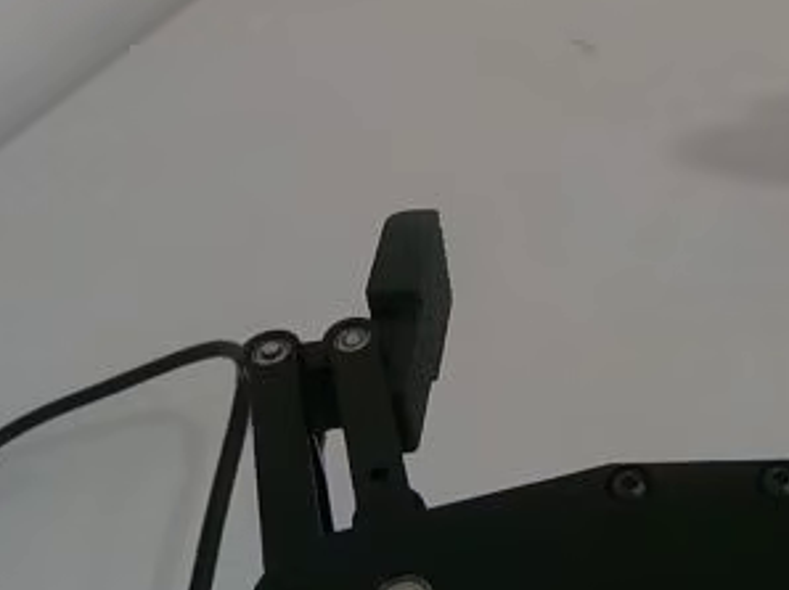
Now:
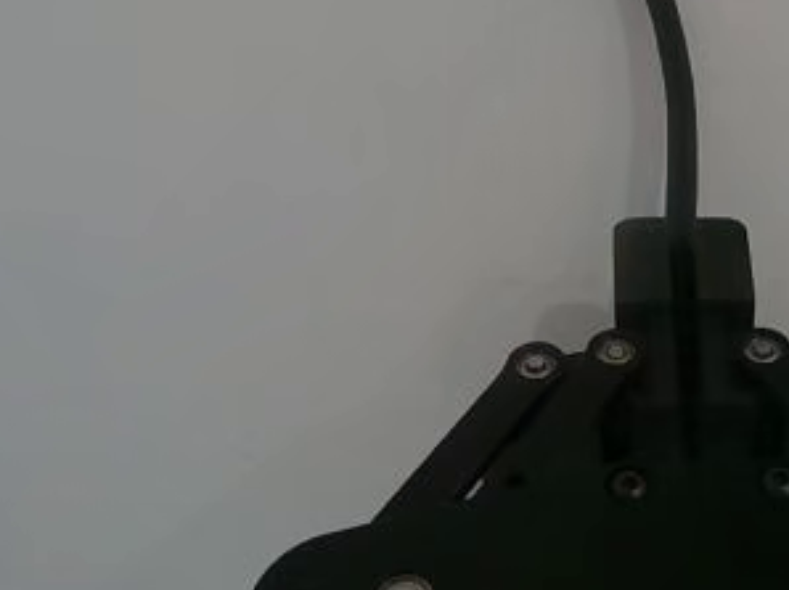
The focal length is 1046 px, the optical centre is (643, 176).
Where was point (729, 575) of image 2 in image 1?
on the gripper
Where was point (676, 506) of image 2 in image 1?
on the gripper
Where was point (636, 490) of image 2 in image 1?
on the gripper
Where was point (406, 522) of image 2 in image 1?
on the gripper
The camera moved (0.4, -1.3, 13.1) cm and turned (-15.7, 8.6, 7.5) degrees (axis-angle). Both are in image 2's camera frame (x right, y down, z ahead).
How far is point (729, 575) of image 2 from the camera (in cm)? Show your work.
Same point in image 1: it moves with the camera, so can't triangulate
Depth by eye ≈ 10.4 cm
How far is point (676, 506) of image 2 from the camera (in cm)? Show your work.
Same point in image 1: it moves with the camera, so can't triangulate
Depth by eye ≈ 11.2 cm
